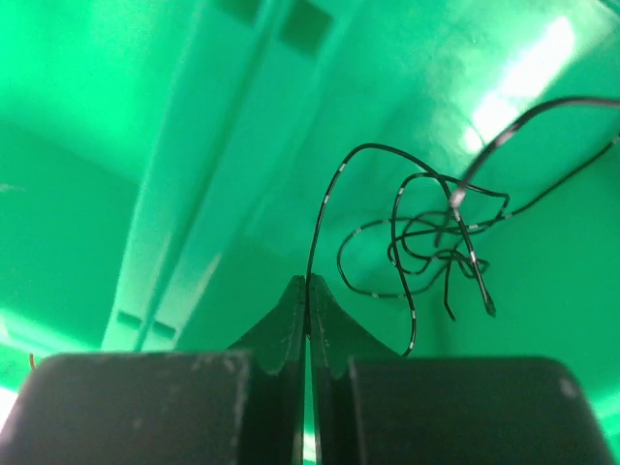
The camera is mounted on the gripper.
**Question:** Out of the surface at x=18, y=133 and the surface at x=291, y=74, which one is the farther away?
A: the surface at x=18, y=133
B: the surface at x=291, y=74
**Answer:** A

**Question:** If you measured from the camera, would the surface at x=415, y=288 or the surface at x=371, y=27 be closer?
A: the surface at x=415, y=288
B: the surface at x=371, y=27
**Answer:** B

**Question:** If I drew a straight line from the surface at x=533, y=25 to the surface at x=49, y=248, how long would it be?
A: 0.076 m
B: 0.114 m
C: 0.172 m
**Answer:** C

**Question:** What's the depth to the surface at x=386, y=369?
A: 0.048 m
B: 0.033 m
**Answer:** B

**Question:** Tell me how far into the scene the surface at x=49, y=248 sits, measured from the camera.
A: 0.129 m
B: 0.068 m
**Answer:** A

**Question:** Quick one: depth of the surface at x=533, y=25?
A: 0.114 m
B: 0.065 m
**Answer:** A

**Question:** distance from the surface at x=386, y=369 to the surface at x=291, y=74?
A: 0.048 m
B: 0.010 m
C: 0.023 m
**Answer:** A

